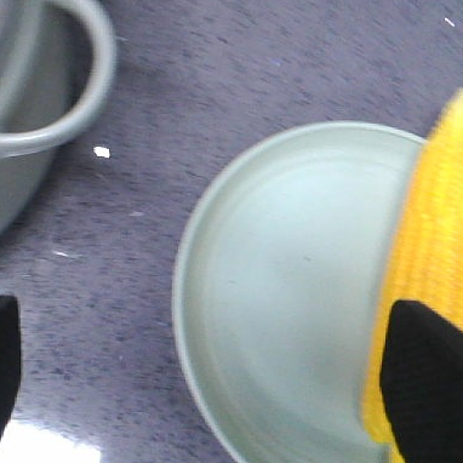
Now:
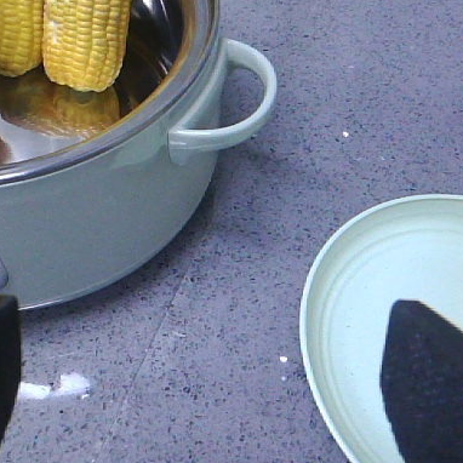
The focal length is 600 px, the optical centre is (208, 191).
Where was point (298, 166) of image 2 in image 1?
[177, 80]
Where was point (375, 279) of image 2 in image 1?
[260, 225]
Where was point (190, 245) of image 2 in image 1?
[51, 197]
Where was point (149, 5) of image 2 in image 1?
out of view
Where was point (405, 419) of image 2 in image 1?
on the gripper
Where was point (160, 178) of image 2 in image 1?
out of view
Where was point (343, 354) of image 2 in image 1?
[225, 316]
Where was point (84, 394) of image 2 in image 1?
out of view
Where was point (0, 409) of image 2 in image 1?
on the gripper
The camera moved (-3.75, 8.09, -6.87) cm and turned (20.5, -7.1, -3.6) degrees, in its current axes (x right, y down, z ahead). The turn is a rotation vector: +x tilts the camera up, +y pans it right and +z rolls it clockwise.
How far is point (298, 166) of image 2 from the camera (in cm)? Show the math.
Match in image 1: (177, 80)
Lens distortion: small
Without the rotation = (177, 80) rotated by (-20.5, 7.1, 3.6) degrees = (252, 298)
Parallax in y = 298 - 166 = 132 px
Pixels from centre = 298 - 191 = 107 px
Depth = (focal length * move down - pixels from centre * move ahead) / parallax = (600 * 8.09 - 107 * (-6.87)) / 132 = (4854 - (-735.09)) / 132 = 5589.09 / 132 = 42.3 cm
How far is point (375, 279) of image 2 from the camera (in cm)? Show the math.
Match in image 1: (260, 225)
Lens distortion: small
Without the rotation = (260, 225) rotated by (-20.5, 7.1, 3.6) degrees = (336, 464)
Parallax in y = 464 - 279 = 185 px
Pixels from centre = 464 - 191 = 273 px
Depth = (focal length * move down - pixels from centre * move ahead) / parallax = (600 * 8.09 - 273 * (-6.87)) / 185 = (4854 - (-1875.51)) / 185 = 6729.51 / 185 = 36.4 cm
